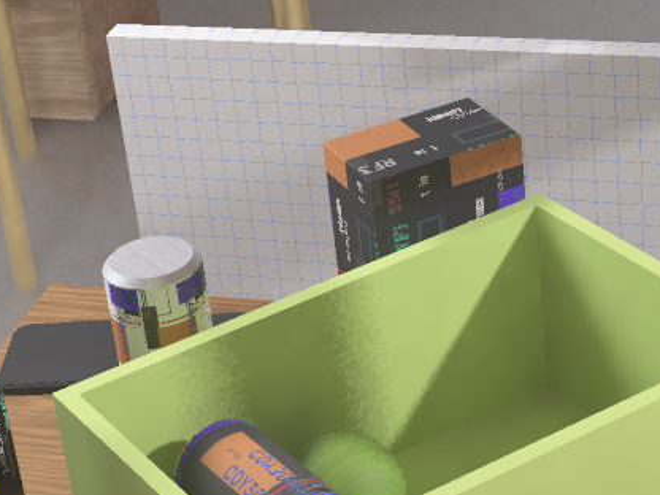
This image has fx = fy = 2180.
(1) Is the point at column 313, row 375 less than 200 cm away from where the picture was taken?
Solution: yes
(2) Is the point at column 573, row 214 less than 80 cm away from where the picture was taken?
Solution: no
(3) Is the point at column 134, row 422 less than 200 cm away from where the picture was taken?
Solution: yes
